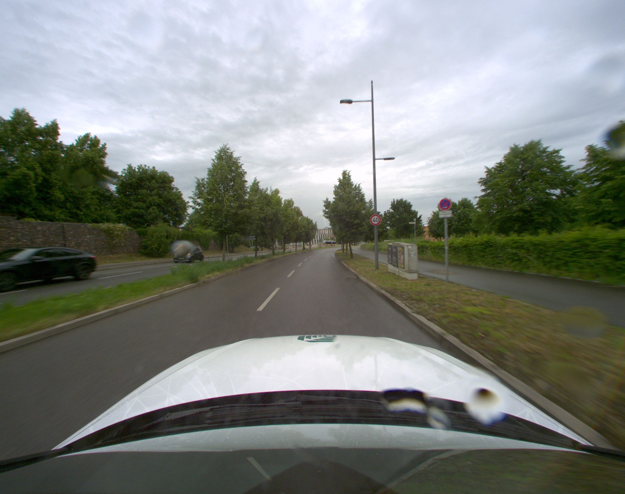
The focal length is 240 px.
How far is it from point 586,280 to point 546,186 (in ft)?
58.3

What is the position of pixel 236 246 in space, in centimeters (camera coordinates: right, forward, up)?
(-1513, 4802, 9)

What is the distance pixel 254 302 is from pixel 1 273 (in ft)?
32.6

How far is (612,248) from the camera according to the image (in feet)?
21.9

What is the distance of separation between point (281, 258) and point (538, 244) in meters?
22.6

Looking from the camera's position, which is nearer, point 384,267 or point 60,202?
point 384,267

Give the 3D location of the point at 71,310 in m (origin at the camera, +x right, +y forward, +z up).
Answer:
(-5.32, 5.35, -1.38)

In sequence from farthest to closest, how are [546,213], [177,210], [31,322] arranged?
[177,210]
[546,213]
[31,322]

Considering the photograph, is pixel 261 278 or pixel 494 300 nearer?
pixel 494 300

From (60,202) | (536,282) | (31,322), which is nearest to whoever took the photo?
(31,322)

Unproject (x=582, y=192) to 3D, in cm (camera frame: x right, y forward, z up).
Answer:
(1983, 1747, 393)

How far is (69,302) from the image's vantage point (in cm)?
588

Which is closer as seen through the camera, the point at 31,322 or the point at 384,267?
the point at 31,322

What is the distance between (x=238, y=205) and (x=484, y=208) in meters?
22.9

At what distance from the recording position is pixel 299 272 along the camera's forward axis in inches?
520

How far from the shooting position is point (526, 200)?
20996mm

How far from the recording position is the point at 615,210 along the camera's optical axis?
16.3m

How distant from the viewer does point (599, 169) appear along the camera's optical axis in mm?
17233

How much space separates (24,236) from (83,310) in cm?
1910

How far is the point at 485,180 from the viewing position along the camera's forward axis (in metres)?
24.2

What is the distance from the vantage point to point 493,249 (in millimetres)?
11104

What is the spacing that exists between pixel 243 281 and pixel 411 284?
22.0 ft

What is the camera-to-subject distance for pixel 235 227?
1530cm
